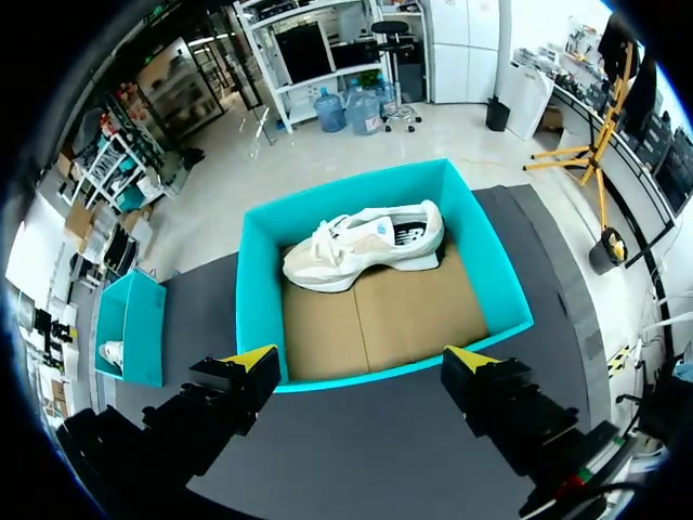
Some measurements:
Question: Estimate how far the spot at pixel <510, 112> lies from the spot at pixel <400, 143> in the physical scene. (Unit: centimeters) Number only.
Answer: 134

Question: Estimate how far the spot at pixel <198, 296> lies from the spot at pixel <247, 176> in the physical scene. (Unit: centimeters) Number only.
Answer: 192

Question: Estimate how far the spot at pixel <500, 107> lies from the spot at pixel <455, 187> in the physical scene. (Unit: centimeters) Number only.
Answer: 220

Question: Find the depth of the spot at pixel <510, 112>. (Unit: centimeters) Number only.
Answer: 157

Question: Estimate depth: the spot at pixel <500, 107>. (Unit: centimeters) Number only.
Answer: 151

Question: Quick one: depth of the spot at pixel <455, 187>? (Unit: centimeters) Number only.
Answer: 35

